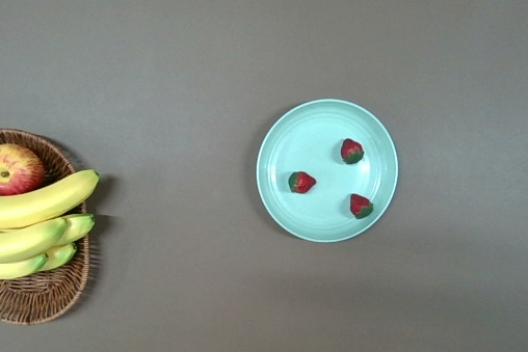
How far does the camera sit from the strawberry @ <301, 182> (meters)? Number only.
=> 0.557
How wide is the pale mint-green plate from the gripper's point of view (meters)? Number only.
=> 0.198
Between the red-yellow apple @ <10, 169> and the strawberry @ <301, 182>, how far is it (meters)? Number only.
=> 0.380
